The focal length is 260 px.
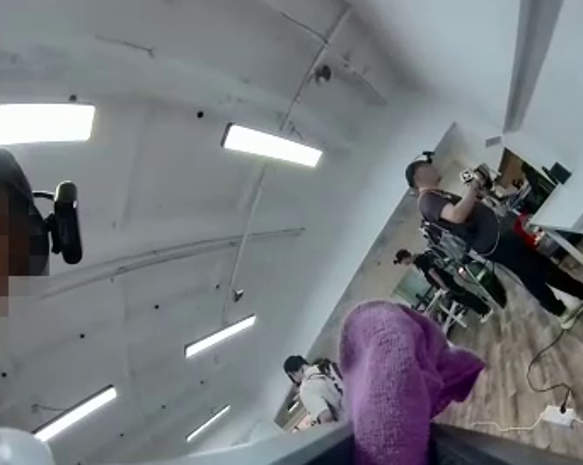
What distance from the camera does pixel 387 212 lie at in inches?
140.69

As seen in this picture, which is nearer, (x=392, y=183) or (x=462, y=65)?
(x=462, y=65)

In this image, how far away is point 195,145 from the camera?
2.555 m

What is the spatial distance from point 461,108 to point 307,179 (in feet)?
7.485

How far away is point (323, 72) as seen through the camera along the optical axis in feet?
7.336

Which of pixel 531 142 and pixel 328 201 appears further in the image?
pixel 328 201

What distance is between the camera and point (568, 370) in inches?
28.06

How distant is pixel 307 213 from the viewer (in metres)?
4.454

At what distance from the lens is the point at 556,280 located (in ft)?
3.190

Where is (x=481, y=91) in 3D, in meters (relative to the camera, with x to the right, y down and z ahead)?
(1.566, -1.427, 1.901)

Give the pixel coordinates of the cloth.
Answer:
(391, 440)

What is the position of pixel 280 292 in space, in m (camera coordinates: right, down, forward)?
(-0.238, 1.107, 4.993)

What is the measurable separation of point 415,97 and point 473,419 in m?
3.865

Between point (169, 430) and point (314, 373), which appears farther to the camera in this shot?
point (169, 430)

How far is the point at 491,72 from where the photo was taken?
150.4cm

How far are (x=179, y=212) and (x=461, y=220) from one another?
8.653 ft

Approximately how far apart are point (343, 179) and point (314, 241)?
1113 mm

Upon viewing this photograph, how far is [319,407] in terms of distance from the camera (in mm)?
1365
